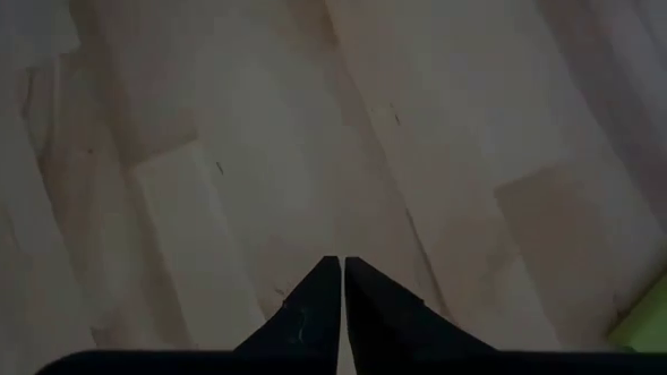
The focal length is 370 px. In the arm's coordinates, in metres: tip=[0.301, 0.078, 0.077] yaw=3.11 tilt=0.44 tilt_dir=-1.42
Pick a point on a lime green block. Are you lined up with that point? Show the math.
Lime green block: pixel (638, 334)
Where the gripper would land: (342, 251)
Error right in the picture: about 0.137 m
Error up in the picture: about -0.037 m
Picture right, in the arm's axes = (cos(yaw), sin(yaw)) = (cos(3.11), sin(3.11)) = (-1.000, 0.032)
Picture up, in the arm's axes = (-sin(yaw), cos(yaw)) = (-0.032, -1.000)
Move = error right * picture right + error up * picture up = 0.137 * (-1.000, 0.032) + (-0.037) * (-0.032, -1.000) = (-0.136, 0.041) m
Goal = tip + move = (0.301, 0.078) + (-0.136, 0.041) = (0.165, 0.119) m
Distance to move = sqrt((-0.136)^2 + 0.041^2) = 0.142 m
Lined up (within 0.02 m)? 0.142 >= 0.02, so no
